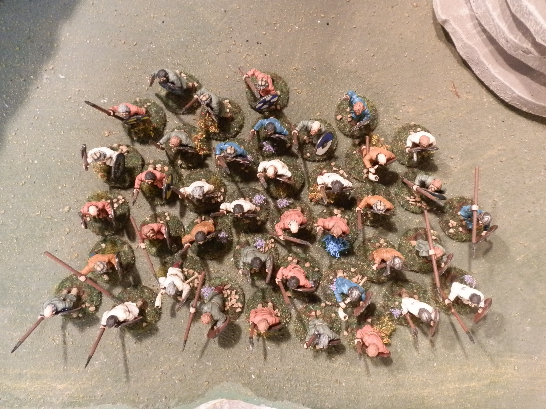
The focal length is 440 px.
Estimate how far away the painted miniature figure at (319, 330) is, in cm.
23.2
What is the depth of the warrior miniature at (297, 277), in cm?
23.1
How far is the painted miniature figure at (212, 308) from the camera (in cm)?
23.7
